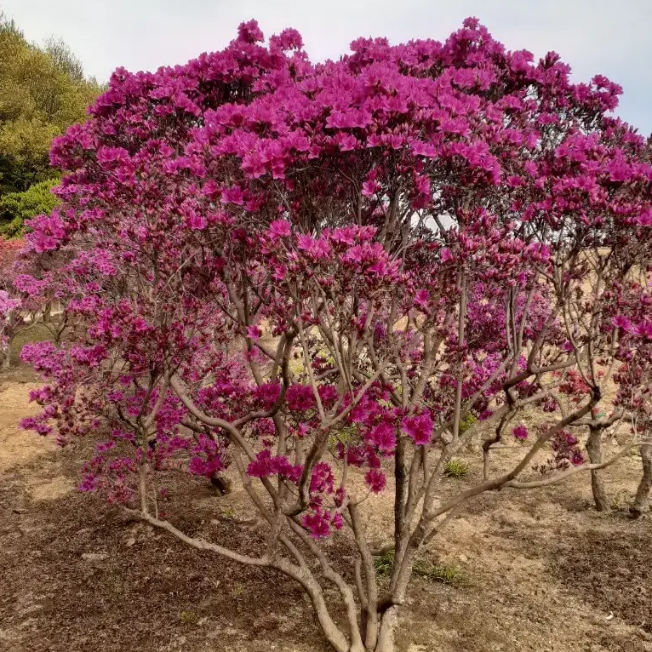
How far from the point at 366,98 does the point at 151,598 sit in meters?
6.04

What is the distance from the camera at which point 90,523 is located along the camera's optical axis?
9204mm

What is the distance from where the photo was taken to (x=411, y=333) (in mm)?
8642

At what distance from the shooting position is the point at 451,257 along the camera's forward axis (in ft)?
16.7

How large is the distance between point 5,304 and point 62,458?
17.2 ft

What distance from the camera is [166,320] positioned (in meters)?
5.87

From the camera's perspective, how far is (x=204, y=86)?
21.1 feet

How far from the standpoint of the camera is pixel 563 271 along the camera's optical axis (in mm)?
5502

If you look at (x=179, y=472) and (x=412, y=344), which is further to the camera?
(x=179, y=472)

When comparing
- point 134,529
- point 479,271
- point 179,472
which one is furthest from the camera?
point 179,472

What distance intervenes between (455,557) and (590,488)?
13.1 feet

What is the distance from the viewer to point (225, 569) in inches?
303

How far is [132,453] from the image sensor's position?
980 centimetres

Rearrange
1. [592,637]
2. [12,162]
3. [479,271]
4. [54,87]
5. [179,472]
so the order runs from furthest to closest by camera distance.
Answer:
[54,87] → [12,162] → [179,472] → [592,637] → [479,271]

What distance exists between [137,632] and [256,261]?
4.16 meters

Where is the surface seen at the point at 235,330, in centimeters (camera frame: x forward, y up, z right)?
(610, -5, -93)

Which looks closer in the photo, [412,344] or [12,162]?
[412,344]

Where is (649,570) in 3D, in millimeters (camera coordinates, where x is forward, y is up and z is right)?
(7758, -3203, 4238)

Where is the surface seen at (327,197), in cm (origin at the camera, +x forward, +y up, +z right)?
(503, 109, 1)

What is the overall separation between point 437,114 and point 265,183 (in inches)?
57.4

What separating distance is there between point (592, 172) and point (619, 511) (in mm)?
6797

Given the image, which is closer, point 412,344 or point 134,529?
point 412,344

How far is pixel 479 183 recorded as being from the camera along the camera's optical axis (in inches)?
192
